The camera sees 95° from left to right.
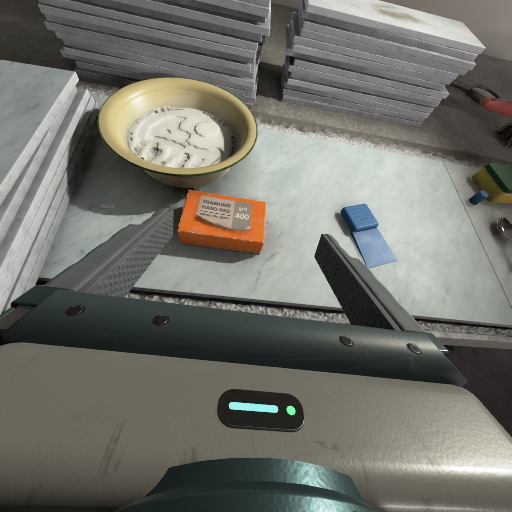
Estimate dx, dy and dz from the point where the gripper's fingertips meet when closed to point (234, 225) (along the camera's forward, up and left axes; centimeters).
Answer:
(5.5, 1.5, 1.7)

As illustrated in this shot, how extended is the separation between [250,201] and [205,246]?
76 mm

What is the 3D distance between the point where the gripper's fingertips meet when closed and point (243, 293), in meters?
0.080

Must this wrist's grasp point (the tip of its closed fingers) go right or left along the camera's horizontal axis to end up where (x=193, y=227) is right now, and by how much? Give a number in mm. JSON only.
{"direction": "left", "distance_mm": 60}

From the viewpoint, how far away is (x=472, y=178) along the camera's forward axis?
429mm

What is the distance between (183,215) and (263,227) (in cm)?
9.0

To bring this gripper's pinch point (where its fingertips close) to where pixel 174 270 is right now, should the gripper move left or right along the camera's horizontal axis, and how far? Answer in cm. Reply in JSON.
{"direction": "left", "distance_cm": 8.3}

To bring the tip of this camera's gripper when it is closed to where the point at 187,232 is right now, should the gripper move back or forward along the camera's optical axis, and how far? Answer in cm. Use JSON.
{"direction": "forward", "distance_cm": 4.3}

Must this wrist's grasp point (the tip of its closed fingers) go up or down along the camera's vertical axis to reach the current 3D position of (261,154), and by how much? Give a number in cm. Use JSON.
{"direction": "up", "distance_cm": 14.1}

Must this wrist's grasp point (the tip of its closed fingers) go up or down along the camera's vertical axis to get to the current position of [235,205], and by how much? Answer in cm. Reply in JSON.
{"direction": "up", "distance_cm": 4.0}

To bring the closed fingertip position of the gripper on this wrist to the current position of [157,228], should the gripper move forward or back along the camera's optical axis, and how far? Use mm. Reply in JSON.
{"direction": "back", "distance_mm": 47}

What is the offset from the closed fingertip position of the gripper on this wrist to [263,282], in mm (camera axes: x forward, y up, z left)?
(62, -50, -16)

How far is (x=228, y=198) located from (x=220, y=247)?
60 millimetres

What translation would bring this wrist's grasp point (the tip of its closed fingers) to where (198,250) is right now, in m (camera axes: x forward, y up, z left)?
(0.067, -0.013, 0.060)

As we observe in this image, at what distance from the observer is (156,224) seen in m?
0.161

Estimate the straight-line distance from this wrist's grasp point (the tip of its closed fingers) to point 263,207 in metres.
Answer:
0.085

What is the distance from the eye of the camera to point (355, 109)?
477 millimetres

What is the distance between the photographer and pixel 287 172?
1.180 ft

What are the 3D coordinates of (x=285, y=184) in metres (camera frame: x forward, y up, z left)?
(0.347, 0.106, -0.044)

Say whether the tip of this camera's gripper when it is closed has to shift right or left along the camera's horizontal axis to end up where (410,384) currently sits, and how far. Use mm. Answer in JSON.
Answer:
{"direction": "right", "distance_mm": 50}
